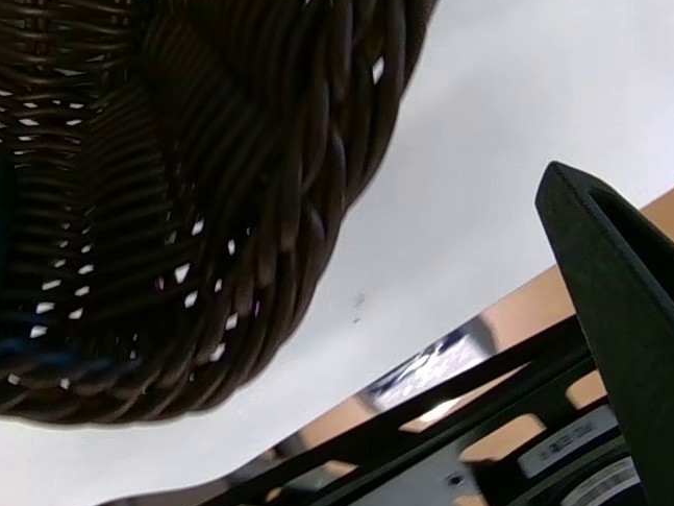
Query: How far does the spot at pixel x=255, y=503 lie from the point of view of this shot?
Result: The spot at pixel x=255, y=503 sits about 29.8cm away.
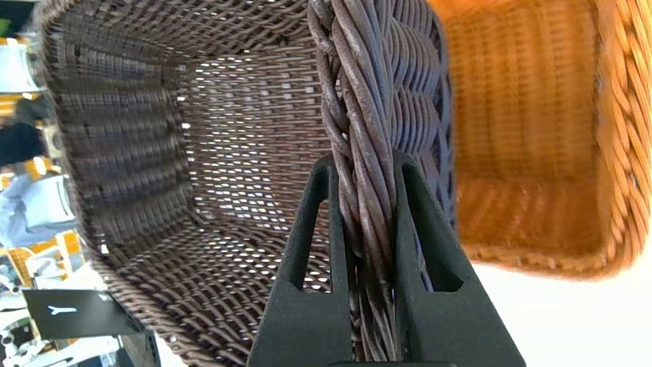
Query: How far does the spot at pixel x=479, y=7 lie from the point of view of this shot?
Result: The spot at pixel x=479, y=7 sits about 28.8cm away.
